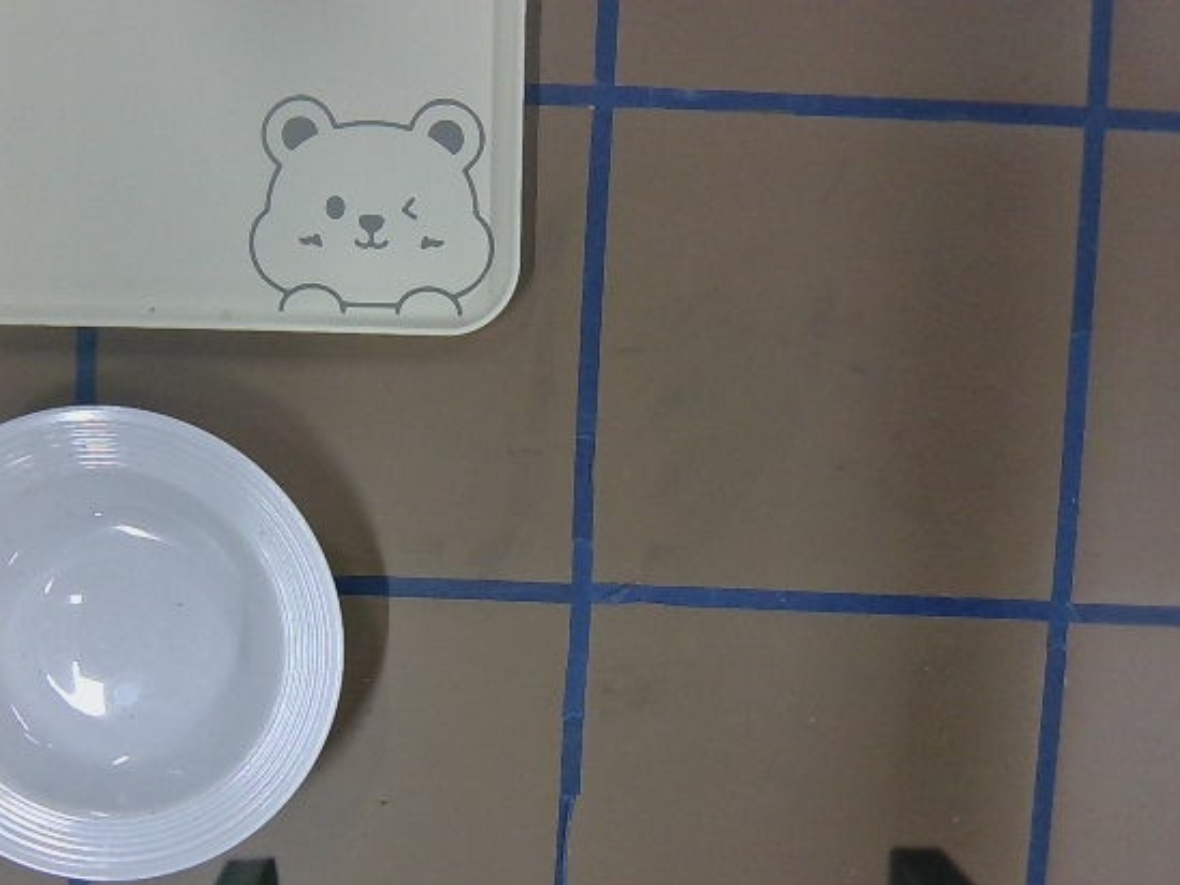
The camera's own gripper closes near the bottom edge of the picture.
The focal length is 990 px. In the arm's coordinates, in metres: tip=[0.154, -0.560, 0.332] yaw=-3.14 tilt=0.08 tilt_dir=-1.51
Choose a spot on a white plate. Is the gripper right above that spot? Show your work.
White plate: at (104, 613)
Where the gripper would land: (534, 623)
Error right in the image ≈ -0.211 m
Error up in the image ≈ 0.009 m
Image right, in the arm's axes = (cos(yaw), sin(yaw)) = (cos(-3.14), sin(-3.14)) = (-1.000, -0.002)
Image up, in the arm's axes = (-sin(yaw), cos(yaw)) = (0.002, -1.000)
Move = error right × image right + error up × image up = -0.211 × (-1.000, -0.002) + 0.009 × (0.002, -1.000) = (0.211, -0.009) m
Goal = tip + move = (0.154, -0.560) + (0.211, -0.009) = (0.365, -0.569) m
Distance to move = √(0.211² + (-0.009)²) = 0.211 m
Lined up (within 0.02 m)? 0.211 ≥ 0.02, so no
